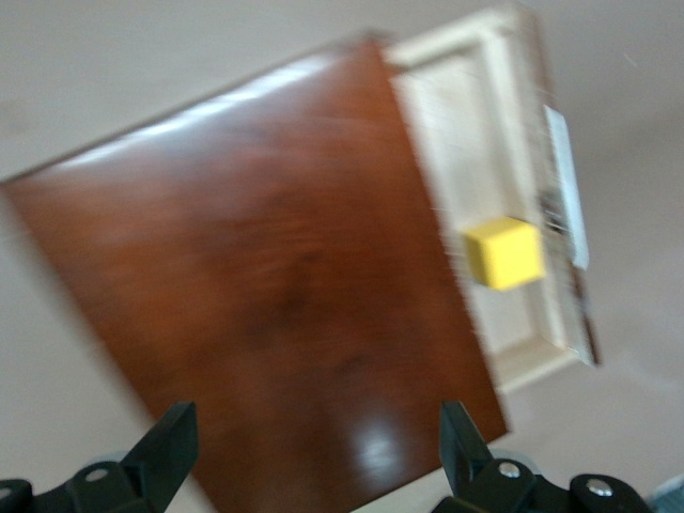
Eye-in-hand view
Give the straight-line distance between the wooden box at (258, 290) and the tool tip. Answer in inches.
Answer:
5.4 inches
